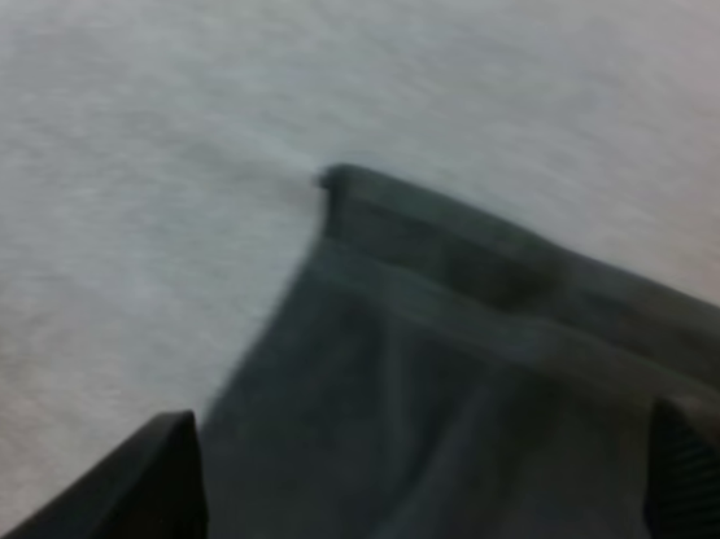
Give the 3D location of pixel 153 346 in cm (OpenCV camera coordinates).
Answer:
(-12.5, 4.7, 48.3)

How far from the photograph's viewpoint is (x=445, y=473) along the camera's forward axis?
412 millimetres

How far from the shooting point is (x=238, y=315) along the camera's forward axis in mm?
478

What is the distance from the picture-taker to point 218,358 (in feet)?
1.551

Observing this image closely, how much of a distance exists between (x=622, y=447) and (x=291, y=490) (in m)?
0.173

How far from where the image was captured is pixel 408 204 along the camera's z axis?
18.52 inches

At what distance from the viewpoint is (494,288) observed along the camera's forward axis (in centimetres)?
44.0

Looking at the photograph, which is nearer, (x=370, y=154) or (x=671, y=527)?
(x=671, y=527)

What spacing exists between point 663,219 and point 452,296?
0.411 ft

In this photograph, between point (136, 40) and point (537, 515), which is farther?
point (136, 40)

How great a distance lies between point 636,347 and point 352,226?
6.88 inches

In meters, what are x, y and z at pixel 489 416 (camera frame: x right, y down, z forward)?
(0.068, 0.078, 0.417)

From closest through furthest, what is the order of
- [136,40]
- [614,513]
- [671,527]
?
[671,527]
[614,513]
[136,40]

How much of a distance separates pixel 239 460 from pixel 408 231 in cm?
16.1

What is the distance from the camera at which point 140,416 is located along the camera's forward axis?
472 millimetres

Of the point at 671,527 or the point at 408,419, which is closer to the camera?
the point at 671,527

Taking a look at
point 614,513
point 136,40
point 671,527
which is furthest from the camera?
point 136,40

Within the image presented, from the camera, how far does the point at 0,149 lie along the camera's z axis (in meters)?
0.545

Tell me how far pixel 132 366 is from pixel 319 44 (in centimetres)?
23.6

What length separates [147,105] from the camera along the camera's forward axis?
0.532 meters

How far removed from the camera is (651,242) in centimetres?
43.8

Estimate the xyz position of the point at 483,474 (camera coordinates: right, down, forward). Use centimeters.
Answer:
(6.4, 10.6, 40.8)

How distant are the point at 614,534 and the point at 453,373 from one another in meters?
0.112
